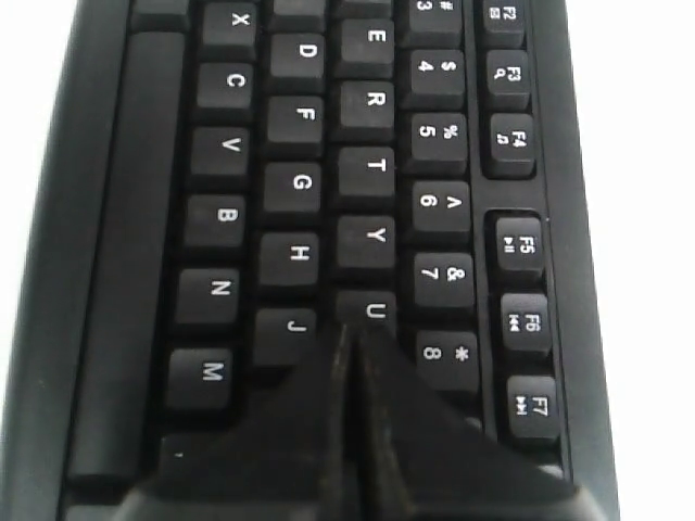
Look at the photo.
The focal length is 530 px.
In the plane perpendicular to the gripper's axis, the tool must move to align with the keyboard at x=274, y=168 by 0.020 m left and 0.042 m up.
The depth of the keyboard at x=274, y=168 is 0.136 m.
Moving straight along its axis, the tool tip reaches the level of the key at x=365, y=51 after 0.052 m.
Viewed through the wrist-mounted camera, the key at x=365, y=51 is displaced vertically from the gripper's boresight by 0.070 m up.
Centering the tool tip on the key at x=365, y=51 calls for a sideways translation of 0.004 m right.
